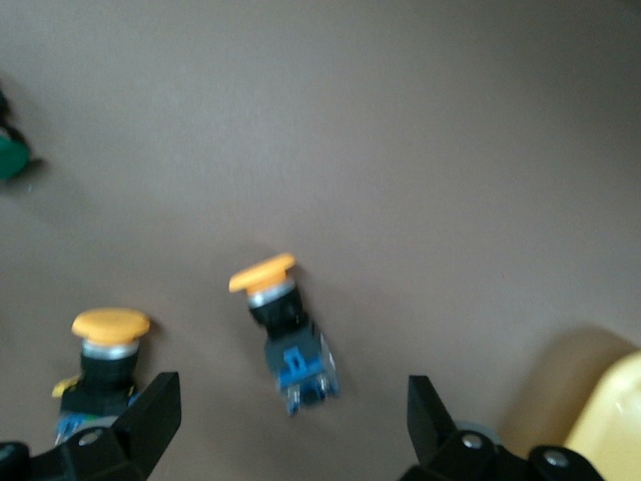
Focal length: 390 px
Operator: which way from the jaws is the yellow button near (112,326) in the image, right or left?
1: right
2: left
Robot: 2: left
Operator: Is the yellow button to the right of the yellow tray near (606,431) or to the left of it, in the image?
1: left
2: right
Robot: 1: left
Operator: To get the yellow button onto the yellow tray near (606,431), is the required image direction down or up?
1: down
2: up
Robot: 1: down
Operator: Would the gripper's fingertips pass the yellow tray near (606,431) on a forward move of 0.031 m?
1: Yes
2: No
Robot: 2: No
Operator: Picture the gripper moving 0.03 m forward the way it points: would its fingertips end up past the yellow button?
1: Yes
2: No
Robot: 2: No
